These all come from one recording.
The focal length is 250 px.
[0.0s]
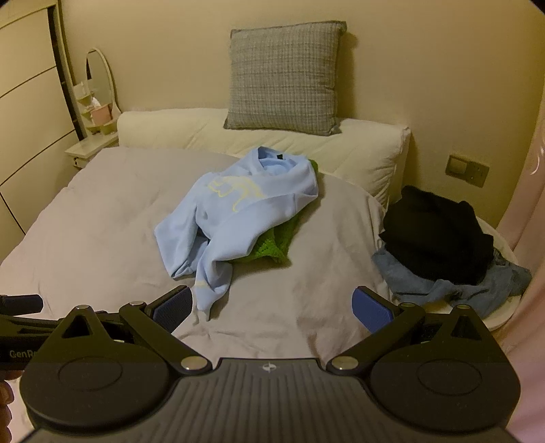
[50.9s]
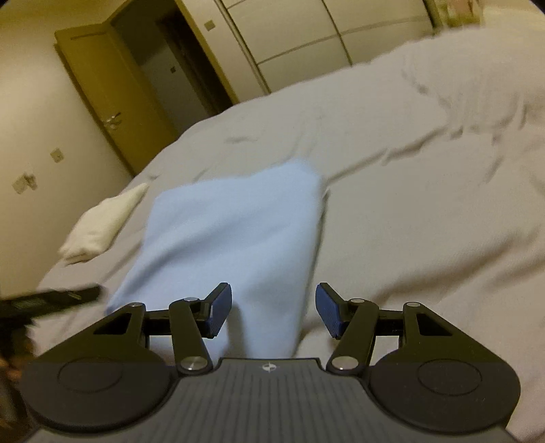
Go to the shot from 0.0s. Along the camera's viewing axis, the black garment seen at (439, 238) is 0.502 m out.
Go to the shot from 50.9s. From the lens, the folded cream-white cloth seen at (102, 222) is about 0.609 m away.
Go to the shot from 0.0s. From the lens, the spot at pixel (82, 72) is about 1.193 m away.
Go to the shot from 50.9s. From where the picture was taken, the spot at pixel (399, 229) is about 0.213 m away.
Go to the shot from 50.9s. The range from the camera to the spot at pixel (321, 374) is 0.055 m.
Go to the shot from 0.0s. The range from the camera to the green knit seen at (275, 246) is 0.526 m.
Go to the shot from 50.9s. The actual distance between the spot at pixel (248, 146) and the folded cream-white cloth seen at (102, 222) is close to 0.463 m.
